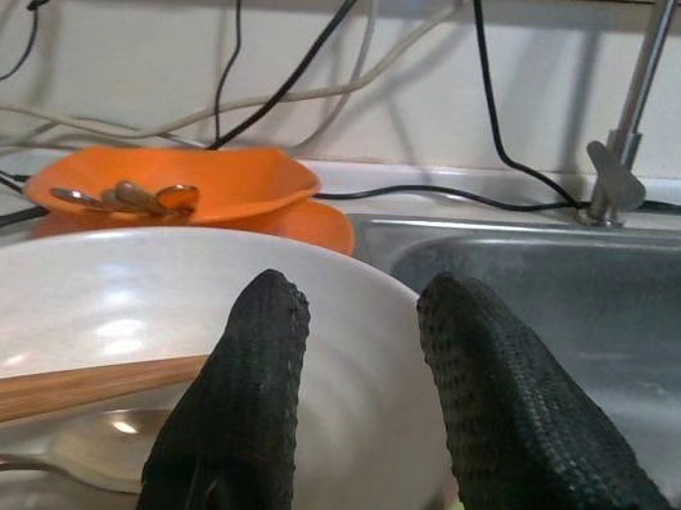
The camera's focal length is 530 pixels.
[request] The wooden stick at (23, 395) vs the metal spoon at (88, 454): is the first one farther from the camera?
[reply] no
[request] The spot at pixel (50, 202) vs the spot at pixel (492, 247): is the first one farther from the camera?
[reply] no
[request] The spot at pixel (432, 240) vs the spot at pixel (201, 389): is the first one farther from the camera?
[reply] yes
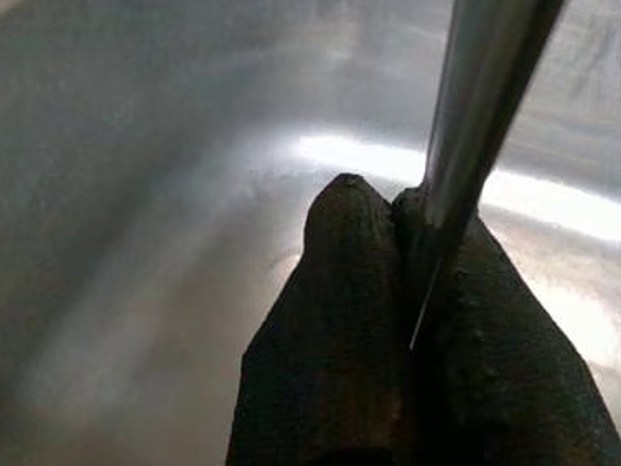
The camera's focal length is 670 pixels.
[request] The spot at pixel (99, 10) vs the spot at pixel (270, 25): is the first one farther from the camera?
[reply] no
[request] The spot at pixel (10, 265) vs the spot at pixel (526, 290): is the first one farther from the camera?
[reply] yes
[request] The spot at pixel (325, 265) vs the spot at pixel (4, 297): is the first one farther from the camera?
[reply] no
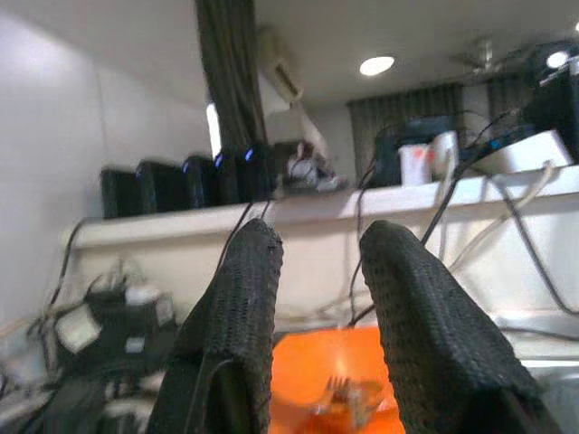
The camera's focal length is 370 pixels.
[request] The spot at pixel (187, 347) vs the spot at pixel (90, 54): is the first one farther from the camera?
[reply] no
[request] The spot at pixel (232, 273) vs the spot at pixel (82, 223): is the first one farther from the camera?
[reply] no
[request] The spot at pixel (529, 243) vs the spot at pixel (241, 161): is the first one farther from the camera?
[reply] no
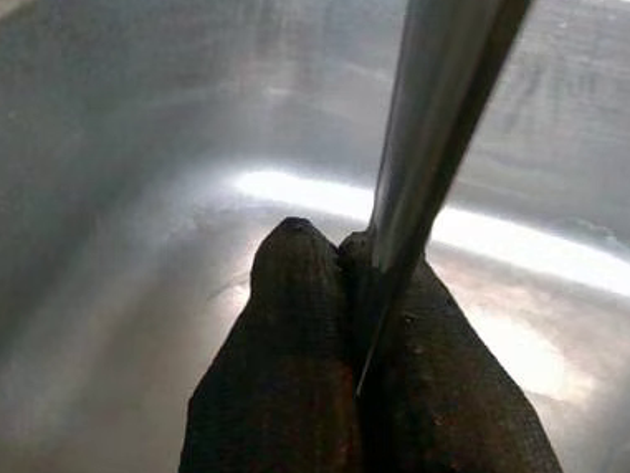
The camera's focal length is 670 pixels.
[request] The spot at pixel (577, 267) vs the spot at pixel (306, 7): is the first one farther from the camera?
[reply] yes
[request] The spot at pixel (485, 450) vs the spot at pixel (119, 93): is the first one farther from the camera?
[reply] no
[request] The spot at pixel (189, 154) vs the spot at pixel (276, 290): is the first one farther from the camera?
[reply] yes
